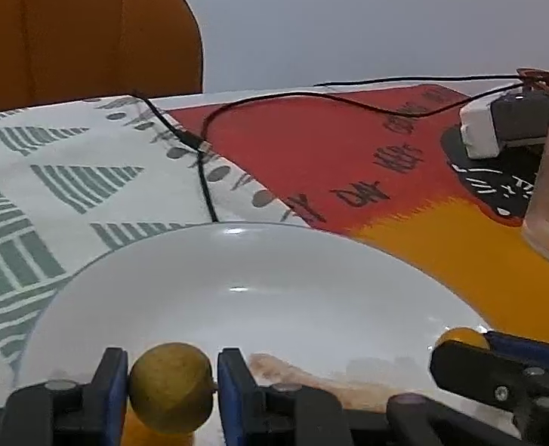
| the white plate located at (106, 284) distance to camera | 23.1 cm. |
| the greenish-yellow citrus located at (172, 387) ↔ the white plate located at (106, 284) distance | 11.4 cm. |
| distance from camera to the greenish-yellow citrus located at (172, 387) | 12.8 cm. |
